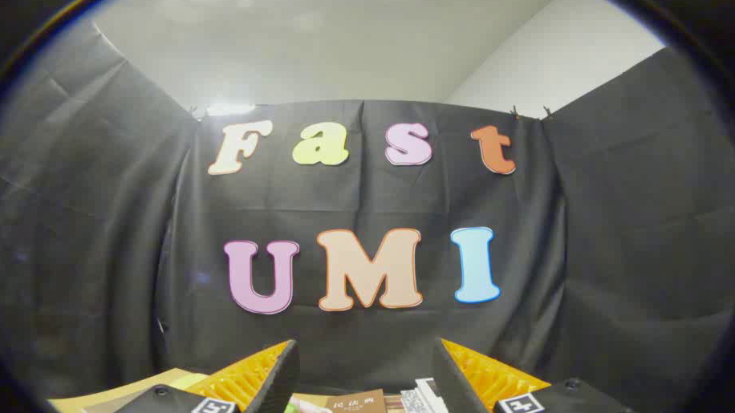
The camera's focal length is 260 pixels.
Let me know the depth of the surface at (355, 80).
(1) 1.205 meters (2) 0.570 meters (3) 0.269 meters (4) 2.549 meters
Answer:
(4)
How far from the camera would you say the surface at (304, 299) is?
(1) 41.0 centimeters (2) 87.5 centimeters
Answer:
(2)
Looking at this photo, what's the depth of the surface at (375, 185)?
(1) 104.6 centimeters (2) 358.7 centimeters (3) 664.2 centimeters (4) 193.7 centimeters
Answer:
(1)
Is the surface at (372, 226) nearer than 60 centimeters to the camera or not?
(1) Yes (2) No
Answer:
(2)
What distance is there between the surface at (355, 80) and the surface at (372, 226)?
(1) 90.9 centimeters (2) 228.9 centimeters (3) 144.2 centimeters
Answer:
(2)
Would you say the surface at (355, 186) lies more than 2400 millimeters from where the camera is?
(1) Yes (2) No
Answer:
(2)
